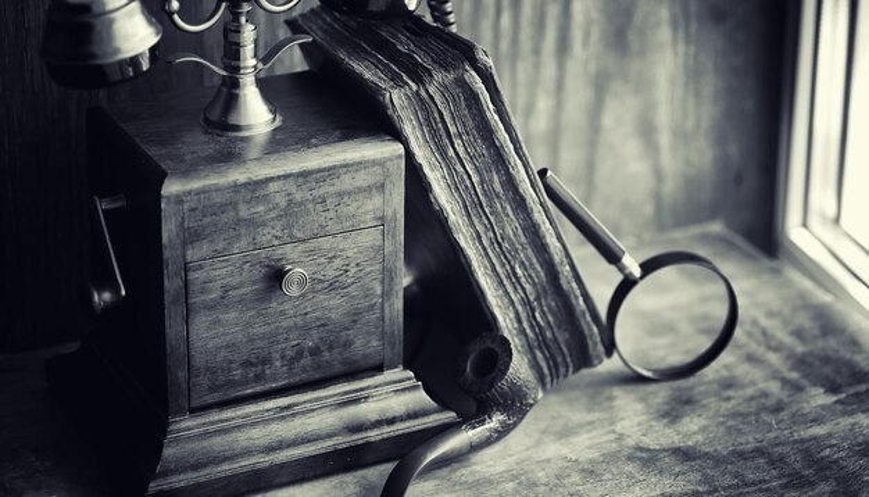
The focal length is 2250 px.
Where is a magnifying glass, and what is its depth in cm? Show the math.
Pixel: (657, 301)
Endpoints: (537, 174), (712, 360)
Apparent size = sqrt((712 - 537)^2 + (360 - 174)^2) = 255 px
Physical size ≈ 15.1 cm
Depth = focal length * physical size / apparent size = 2250 * 15.1 / 255 = 133.2 cm
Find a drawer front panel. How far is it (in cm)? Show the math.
Pixel: (281, 321)
Endpoints: (189, 353), (382, 278)
Apparent size = sqrt((382 - 189)^2 + (353 - 278)^2) = 207 px
Physical size ≈ 10.5 cm
Depth = focal length * physical size / apparent size = 2250 * 10.5 / 207 = 114.1 cm
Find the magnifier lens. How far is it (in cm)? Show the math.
Pixel: (672, 317)
Endpoints: (622, 356), (719, 278)
Apparent size = sqrt((719 - 622)^2 + (356 - 278)^2) = 124 px
Physical size ≈ 7.5 cm
Depth = focal length * physical size / apparent size = 2250 * 7.5 / 124 = 136.1 cm
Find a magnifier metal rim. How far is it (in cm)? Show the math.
Pixel: (708, 351)
Endpoints: (629, 368), (715, 265)
Apparent size = sqrt((715 - 629)^2 + (368 - 265)^2) = 134 px
Physical size ≈ 7.6 cm
Depth = focal length * physical size / apparent size = 2250 * 7.6 / 134 = 127.6 cm
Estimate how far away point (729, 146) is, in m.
1.463
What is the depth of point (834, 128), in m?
1.397
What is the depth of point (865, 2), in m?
1.343
